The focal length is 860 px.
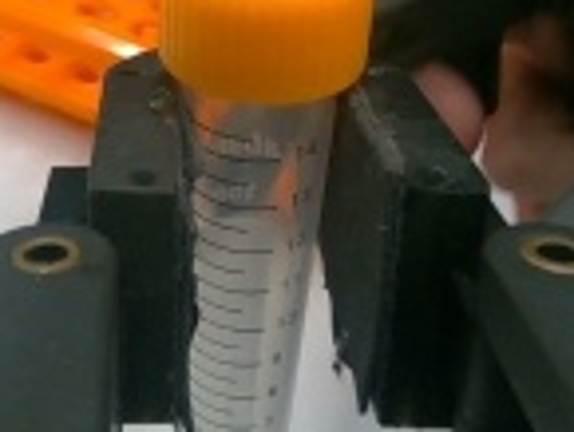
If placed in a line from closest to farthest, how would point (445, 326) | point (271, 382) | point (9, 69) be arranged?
point (445, 326)
point (271, 382)
point (9, 69)

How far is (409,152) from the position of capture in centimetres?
8.5

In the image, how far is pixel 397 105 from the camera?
0.10 metres

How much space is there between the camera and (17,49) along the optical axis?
318mm

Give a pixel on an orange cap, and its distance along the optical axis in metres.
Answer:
(267, 5), 0.082 metres

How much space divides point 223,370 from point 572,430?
0.05m

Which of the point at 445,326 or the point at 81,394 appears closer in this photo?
the point at 81,394

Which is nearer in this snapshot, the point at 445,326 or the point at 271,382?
the point at 445,326

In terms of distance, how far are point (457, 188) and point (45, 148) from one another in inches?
10.06

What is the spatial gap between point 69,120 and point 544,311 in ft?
0.93

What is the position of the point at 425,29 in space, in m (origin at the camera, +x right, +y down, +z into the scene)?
(0.028, -0.038, 0.179)

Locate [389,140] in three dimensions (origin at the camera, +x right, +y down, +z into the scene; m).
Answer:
(0.010, -0.008, 0.087)

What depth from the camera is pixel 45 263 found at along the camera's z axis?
7.1 cm

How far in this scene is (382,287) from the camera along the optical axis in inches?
3.24

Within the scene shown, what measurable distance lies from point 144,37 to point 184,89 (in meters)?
0.22

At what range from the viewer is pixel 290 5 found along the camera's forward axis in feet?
0.27

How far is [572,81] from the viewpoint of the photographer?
21.0 cm

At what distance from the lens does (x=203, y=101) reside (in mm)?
88
